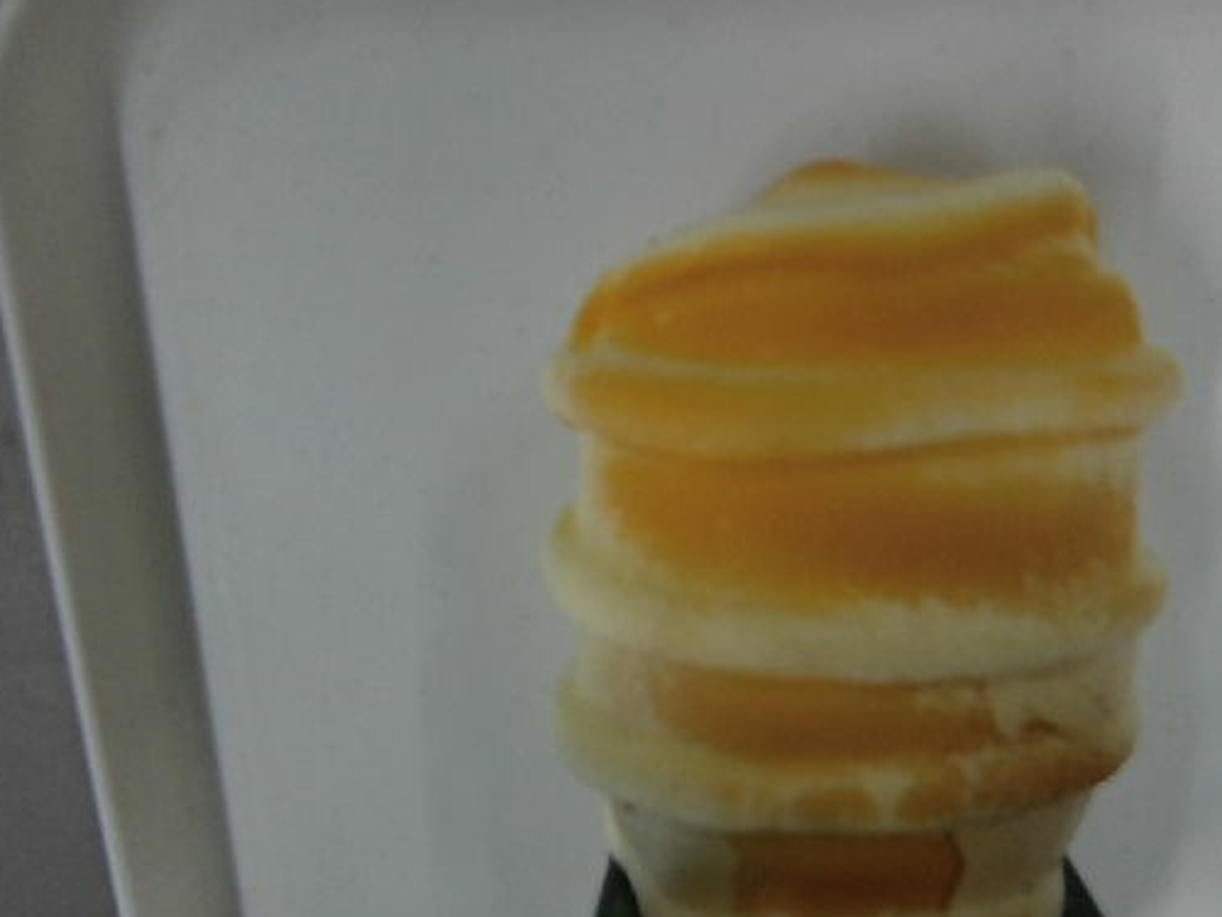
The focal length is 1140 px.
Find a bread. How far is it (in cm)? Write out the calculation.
Position in the image: (856, 615)
Edge pixels: (571, 616), (1145, 632)
Span in pixels = √((1145 - 571)² + (632 - 616)²) = 574 px
Real span ≈ 5.6 cm
Depth = focal length × real span / span in pixels = 1140 × 5.6 / 574 = 11.1 cm
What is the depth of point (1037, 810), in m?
0.109
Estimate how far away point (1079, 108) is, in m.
0.129
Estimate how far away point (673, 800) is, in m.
0.107
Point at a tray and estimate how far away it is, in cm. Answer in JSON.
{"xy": [331, 275], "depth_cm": 13.8}
